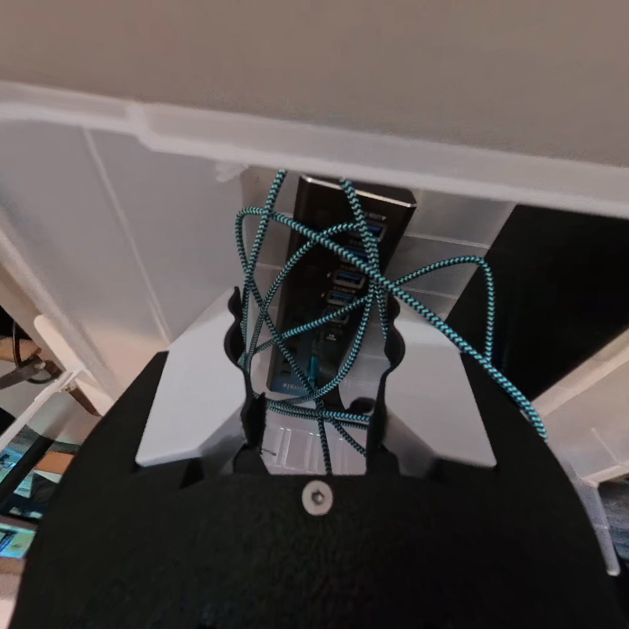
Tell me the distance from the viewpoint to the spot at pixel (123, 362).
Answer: about 26.1 cm
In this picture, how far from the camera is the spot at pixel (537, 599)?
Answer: about 3.9 cm
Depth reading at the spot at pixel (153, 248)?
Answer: about 17.0 cm
